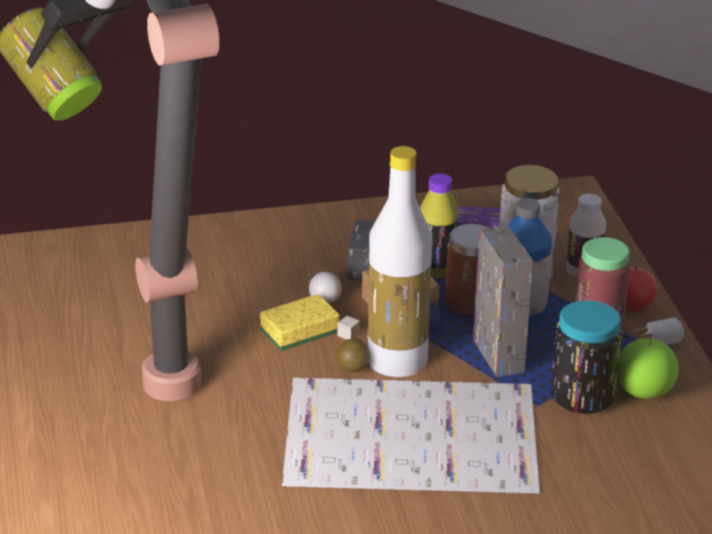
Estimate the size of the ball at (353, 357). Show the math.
Real size: about 4.1 cm
Endpoints: (353, 338), (353, 371)
Apparent size = 371 - 338 = 33 px
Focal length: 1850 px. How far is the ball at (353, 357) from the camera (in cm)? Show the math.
Distance = focal length * real size / apparent size = 1850 * 4.1 / 33 = 229.8 cm
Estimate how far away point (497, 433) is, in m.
2.224
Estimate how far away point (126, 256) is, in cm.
254.8
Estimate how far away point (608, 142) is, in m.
4.674
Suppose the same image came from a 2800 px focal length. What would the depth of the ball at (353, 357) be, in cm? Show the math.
Distance = focal length * real size / apparent size = 2800 * 4.1 / 33 = 347.9 cm
